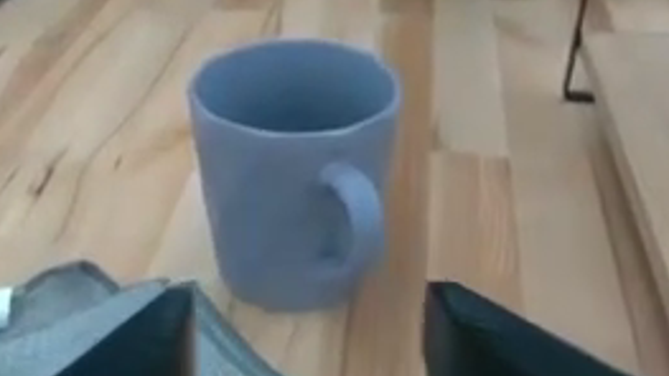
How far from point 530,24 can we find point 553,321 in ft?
1.072

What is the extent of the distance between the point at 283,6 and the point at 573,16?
0.225 meters

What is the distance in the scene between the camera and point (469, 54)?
60.2cm

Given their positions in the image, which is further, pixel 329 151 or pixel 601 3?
pixel 601 3

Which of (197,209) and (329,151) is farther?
(197,209)

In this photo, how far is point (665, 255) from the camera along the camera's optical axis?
1.145 ft

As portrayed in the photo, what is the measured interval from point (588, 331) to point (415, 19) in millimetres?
340

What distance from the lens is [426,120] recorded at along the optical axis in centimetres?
52.2

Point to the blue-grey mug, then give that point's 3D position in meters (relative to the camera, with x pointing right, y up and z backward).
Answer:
(293,171), at (-0.017, 0.006, -0.320)

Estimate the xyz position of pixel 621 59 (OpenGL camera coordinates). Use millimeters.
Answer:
(163, 74, -495)

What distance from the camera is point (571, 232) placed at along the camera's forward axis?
43.4 centimetres

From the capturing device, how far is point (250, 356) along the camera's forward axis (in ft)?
1.134

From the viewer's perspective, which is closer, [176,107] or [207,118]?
[207,118]

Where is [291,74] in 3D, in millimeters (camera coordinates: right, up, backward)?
(-21, 53, -387)

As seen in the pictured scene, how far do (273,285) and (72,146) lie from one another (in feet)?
0.630

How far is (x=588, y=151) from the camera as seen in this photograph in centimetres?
50.0

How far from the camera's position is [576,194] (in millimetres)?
462

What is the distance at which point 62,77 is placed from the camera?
55.8cm
